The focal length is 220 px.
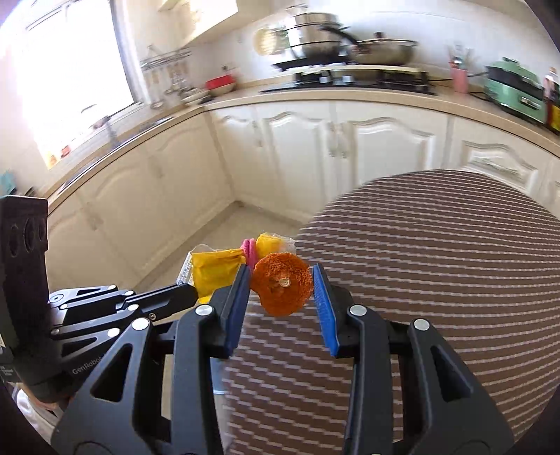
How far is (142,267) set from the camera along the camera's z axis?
1064 mm

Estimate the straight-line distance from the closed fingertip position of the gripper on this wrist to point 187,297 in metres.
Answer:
0.070

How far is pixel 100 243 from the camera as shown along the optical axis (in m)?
0.828

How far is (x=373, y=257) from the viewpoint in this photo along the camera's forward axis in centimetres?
20.9

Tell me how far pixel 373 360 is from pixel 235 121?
1.158m

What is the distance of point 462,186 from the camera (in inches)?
10.16

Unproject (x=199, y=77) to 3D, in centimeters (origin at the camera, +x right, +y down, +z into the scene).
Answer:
(-70.6, -118.7, 149.1)

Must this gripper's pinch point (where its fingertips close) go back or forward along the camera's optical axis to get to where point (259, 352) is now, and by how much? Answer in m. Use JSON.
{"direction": "forward", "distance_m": 0.025}

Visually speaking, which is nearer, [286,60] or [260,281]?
[260,281]

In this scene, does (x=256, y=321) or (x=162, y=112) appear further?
(x=162, y=112)

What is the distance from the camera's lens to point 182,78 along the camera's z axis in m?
1.385

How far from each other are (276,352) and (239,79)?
6.187 feet

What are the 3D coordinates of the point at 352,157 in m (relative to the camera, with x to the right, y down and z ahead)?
(0.267, -0.218, 0.766)

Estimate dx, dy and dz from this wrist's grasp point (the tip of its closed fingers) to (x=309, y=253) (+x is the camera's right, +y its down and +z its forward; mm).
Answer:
(29, 5, 103)

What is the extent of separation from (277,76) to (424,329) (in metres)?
1.626

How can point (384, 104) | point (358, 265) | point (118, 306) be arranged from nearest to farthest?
point (118, 306) < point (358, 265) < point (384, 104)

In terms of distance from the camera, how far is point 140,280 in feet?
3.485

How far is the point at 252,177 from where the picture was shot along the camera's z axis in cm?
125.0

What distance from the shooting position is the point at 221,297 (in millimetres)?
89

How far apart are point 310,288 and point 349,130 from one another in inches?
28.08

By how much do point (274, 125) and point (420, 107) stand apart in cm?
61.5

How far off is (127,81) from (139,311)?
1902mm

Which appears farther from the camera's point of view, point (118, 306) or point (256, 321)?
point (256, 321)

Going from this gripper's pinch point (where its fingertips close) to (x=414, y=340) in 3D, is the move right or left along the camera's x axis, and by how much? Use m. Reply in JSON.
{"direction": "right", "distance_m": 0.046}

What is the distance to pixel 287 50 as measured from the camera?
1131mm

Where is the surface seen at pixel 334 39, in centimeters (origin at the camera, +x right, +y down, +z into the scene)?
(24.4, -81.4, 72.6)

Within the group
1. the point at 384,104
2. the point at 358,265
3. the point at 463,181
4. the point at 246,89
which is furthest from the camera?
the point at 246,89
